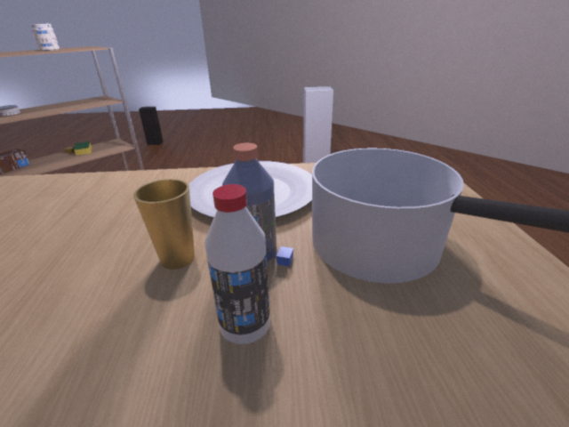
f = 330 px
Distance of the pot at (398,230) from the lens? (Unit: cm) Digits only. 38.8
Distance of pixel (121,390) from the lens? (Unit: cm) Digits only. 31.5
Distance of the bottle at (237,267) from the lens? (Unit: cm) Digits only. 30.3
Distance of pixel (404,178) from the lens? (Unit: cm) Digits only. 54.3
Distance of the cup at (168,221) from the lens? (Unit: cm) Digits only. 41.8
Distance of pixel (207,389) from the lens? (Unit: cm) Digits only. 31.4
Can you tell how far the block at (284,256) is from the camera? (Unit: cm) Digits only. 46.1
